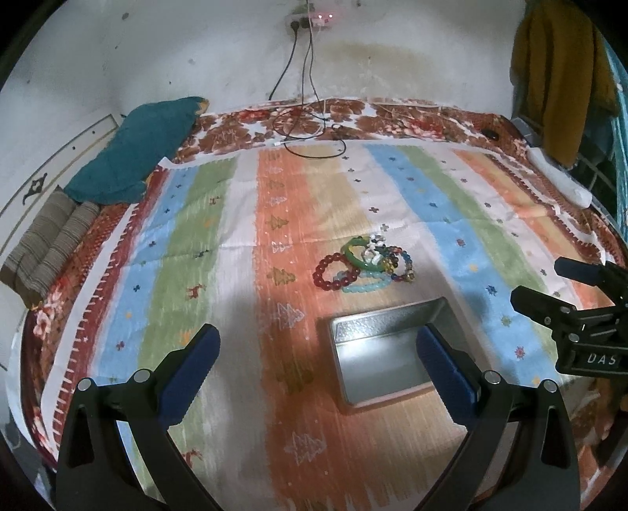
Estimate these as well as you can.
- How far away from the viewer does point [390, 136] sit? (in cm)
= 75.1
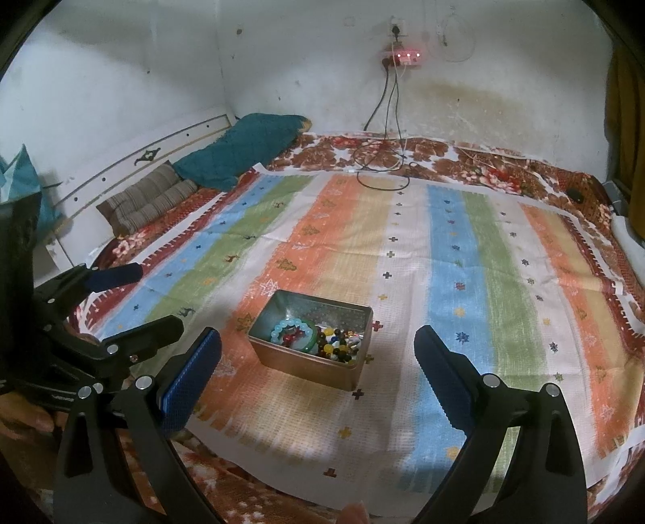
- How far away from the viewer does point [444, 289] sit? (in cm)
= 40.1
